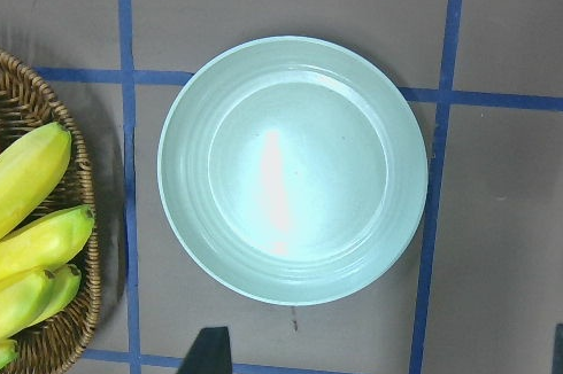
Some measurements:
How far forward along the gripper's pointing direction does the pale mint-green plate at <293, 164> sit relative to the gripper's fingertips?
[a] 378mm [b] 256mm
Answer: [b]
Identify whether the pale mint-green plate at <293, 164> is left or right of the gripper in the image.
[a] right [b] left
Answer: [b]
